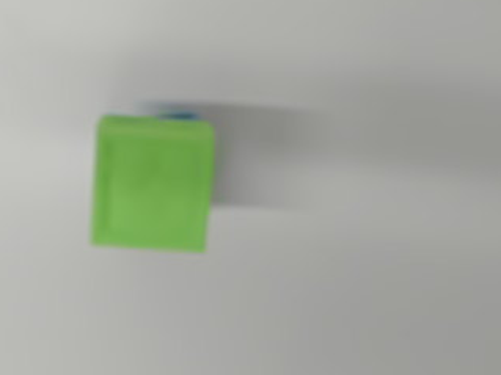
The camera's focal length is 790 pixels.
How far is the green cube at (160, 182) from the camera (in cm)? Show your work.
Real size ≈ 5.3 cm
Opposite edges: (95, 179), (211, 186)
Apparent size = √((211 - 95)² + (186 - 179)²) = 116 px
Distance = focal length × real size / apparent size = 790 × 5.3 / 116 = 36.1 cm
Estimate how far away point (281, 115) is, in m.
0.453
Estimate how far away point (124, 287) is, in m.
0.484
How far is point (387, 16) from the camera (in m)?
0.436
